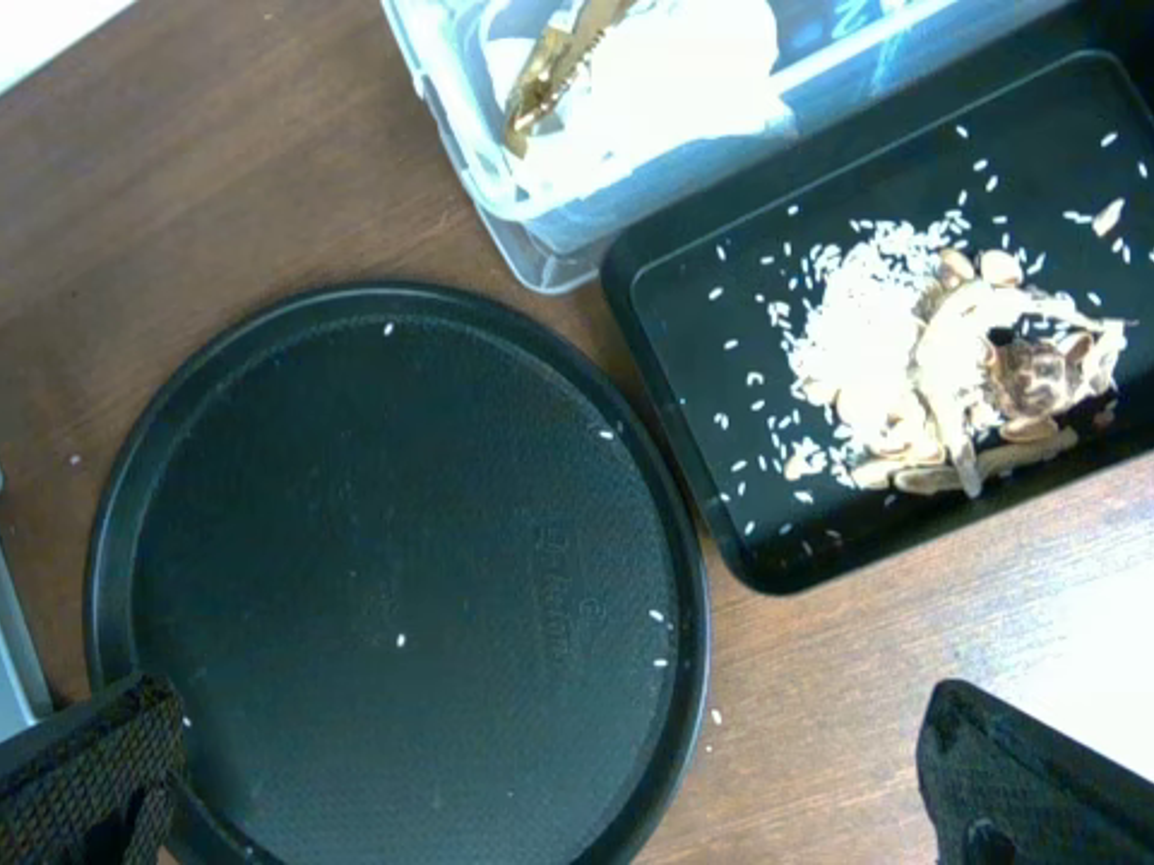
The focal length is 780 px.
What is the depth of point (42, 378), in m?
0.503
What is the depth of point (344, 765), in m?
0.433
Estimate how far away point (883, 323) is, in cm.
37.6
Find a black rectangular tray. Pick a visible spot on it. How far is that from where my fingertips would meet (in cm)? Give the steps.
Where the fingertips would meet: pixel (544, 717), depth ≈ 9.5 cm
Black rectangular tray: pixel (1099, 106), depth ≈ 36.3 cm
Ahead = object depth − fingertip depth = 36.3 − 9.5 = 26.8 cm
Right of the fingertips ≈ 26.0 cm
Down from the fingertips ≈ -18.7 cm
Straight-line distance = √(ahead² + right² + down²) = √(26.8² + 26.0² + (-18.7)²) = 41.8 cm
